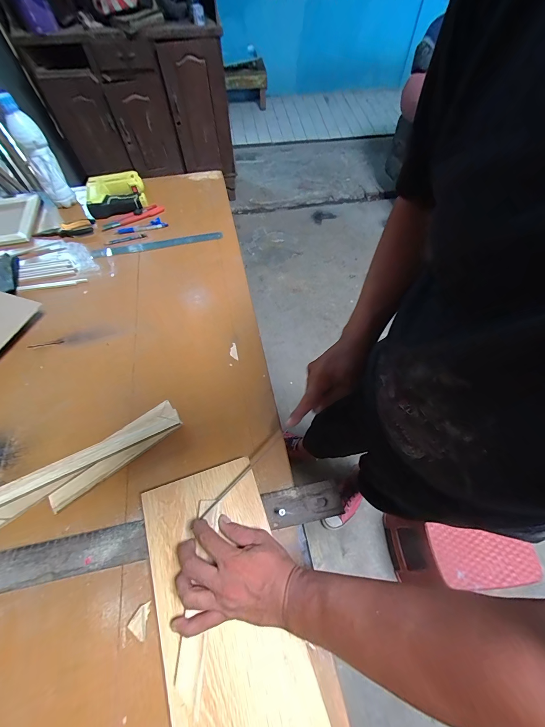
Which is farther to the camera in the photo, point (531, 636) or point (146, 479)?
point (146, 479)

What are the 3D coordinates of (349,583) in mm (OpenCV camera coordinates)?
(74, 213, 280)

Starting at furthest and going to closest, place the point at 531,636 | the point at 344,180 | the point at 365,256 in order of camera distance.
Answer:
the point at 344,180, the point at 365,256, the point at 531,636

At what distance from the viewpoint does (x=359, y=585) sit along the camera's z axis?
0.892ft

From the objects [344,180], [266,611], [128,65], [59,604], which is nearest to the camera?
[266,611]

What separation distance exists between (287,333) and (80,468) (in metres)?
1.234

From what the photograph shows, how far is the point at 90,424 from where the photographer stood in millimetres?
495

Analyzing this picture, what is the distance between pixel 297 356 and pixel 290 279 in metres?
0.563

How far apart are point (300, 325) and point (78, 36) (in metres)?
1.643

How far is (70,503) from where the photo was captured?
0.421m

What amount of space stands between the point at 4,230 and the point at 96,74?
1.191 metres

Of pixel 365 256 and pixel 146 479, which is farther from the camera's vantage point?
pixel 365 256

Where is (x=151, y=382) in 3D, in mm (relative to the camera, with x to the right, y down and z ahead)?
(-222, 34, 532)

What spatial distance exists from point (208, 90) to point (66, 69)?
0.707 metres

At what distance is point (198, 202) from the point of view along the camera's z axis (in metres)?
0.807

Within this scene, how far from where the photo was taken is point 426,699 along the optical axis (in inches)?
7.42

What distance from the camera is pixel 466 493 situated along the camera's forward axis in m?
0.296

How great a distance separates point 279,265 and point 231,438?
1.548 metres

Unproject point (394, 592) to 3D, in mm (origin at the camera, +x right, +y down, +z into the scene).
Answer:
(104, 194, 245)

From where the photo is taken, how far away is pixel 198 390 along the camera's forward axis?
53.0 centimetres

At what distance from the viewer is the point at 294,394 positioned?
1381 mm

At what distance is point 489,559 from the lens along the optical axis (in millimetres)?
817

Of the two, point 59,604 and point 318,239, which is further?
point 318,239
